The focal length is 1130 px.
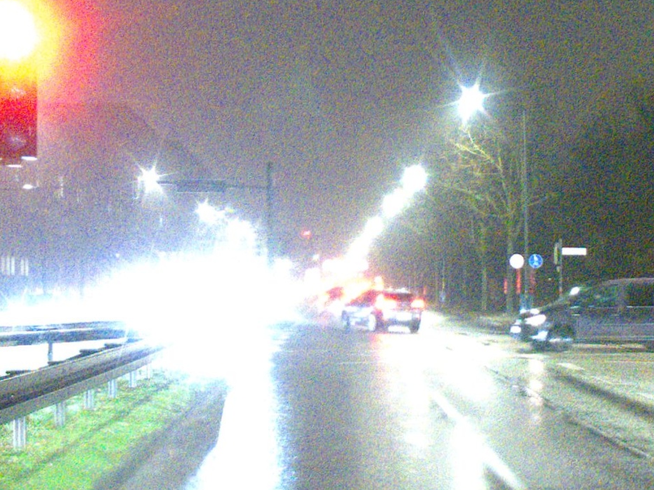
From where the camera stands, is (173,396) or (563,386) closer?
(173,396)

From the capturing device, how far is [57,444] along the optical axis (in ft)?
31.8

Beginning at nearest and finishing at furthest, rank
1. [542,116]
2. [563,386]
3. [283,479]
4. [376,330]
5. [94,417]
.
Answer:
[283,479] → [94,417] → [563,386] → [376,330] → [542,116]

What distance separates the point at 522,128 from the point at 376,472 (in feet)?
151

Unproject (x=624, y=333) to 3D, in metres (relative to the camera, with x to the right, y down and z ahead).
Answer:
(7.22, 2.05, 27.24)

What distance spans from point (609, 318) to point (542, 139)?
33.0m

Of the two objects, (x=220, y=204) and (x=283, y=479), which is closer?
(x=283, y=479)

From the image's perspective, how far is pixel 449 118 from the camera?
2304 inches

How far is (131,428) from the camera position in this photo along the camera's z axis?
1101 centimetres

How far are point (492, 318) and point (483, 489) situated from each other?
4722cm

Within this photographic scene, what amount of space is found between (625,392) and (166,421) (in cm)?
793

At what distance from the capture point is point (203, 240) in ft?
138

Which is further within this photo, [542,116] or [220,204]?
[542,116]

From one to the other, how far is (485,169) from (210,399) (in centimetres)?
4206

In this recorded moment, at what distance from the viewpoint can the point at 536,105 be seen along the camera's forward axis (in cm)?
5598

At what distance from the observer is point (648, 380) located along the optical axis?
744 inches

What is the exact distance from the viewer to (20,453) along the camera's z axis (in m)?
9.42

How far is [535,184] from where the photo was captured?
2295 inches

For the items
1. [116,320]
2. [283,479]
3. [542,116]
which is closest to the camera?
[283,479]

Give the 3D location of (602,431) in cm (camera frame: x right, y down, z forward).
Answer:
(319, 205, 1295)

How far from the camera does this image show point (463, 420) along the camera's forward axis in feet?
43.9

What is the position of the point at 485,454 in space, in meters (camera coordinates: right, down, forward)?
(1.51, 1.92, 10.78)

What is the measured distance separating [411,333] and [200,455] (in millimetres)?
30228
